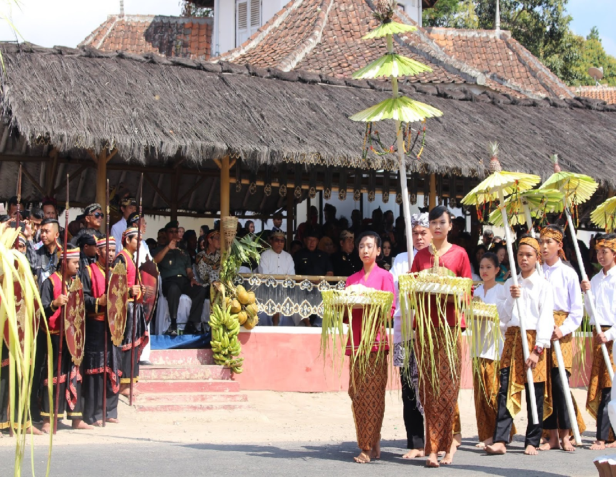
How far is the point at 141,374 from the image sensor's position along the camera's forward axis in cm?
1029

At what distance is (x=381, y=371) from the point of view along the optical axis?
670 centimetres

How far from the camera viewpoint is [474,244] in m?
14.7

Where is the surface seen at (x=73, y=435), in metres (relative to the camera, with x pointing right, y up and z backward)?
(-2.17, -1.82, -8.10)

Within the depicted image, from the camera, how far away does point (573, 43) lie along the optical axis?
31406 mm

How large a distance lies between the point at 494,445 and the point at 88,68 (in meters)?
7.61

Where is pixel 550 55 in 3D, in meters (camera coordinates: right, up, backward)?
(8.66, 6.56, -31.27)

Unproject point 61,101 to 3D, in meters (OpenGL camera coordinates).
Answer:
(-3.04, 1.69, -10.78)

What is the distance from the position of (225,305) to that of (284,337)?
968mm

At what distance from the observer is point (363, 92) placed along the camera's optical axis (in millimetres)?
13930

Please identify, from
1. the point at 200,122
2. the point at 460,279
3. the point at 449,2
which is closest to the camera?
the point at 460,279

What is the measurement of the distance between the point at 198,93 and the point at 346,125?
2117mm

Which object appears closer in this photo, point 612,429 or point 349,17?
point 612,429

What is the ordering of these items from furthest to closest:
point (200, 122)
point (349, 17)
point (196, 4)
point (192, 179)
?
point (196, 4)
point (349, 17)
point (192, 179)
point (200, 122)

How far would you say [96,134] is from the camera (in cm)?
1028

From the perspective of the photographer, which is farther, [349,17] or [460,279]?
[349,17]

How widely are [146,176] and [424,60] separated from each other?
9295 millimetres

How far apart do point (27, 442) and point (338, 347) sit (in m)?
4.76

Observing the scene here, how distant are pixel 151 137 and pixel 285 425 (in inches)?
150

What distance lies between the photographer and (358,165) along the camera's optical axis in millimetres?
11477

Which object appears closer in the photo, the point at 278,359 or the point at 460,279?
the point at 460,279

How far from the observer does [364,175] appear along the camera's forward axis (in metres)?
13.8

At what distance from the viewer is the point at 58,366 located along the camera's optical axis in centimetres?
799
